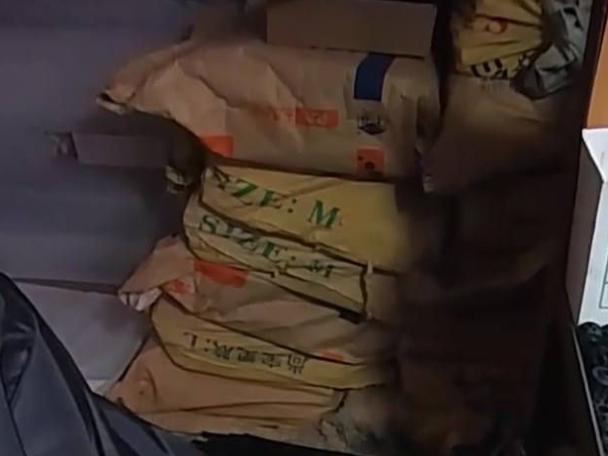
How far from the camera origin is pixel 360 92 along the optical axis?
37.22 inches

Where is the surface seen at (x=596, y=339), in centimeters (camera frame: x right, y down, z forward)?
(23.5, 9.0, 46.8)

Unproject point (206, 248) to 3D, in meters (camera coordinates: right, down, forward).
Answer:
(-0.182, 0.039, 1.182)

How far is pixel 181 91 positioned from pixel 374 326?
551 millimetres

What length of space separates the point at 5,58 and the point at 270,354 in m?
0.986

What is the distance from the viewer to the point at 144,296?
1.282 metres

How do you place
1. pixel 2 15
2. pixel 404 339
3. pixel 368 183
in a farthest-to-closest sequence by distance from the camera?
pixel 2 15
pixel 404 339
pixel 368 183

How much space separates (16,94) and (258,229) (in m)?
0.903

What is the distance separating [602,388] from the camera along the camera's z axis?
0.435m

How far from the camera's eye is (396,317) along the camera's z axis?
1.137 m

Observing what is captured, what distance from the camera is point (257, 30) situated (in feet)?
3.421

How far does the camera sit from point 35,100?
64.53 inches

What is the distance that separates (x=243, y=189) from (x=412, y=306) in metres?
0.368

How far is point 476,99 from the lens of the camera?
91.6 cm

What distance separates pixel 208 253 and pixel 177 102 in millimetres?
328

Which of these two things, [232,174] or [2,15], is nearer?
[232,174]

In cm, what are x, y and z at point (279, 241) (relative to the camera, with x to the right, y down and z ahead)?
(-4.3, 2.5, 112.4)

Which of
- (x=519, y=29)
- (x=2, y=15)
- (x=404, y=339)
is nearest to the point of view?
(x=519, y=29)

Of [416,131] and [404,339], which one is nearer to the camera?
[416,131]

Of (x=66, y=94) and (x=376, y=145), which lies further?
(x=66, y=94)

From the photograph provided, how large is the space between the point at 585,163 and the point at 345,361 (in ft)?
2.771

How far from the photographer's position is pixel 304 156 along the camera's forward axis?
98.9 centimetres

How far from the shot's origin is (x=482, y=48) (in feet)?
2.960
